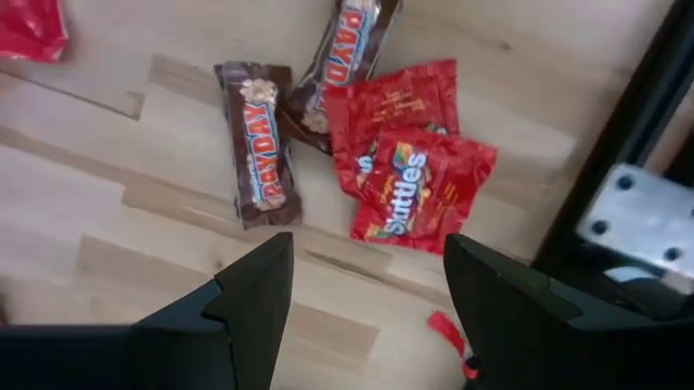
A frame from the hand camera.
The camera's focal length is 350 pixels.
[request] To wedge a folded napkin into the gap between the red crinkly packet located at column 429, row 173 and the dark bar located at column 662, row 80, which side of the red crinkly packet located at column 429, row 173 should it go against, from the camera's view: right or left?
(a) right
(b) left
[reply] a
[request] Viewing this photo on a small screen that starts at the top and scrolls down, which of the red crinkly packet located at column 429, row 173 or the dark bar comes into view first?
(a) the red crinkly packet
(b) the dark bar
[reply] b
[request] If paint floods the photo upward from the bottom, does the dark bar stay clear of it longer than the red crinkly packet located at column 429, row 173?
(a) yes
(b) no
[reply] a
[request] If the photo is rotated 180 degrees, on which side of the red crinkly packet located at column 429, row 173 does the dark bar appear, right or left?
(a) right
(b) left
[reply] b
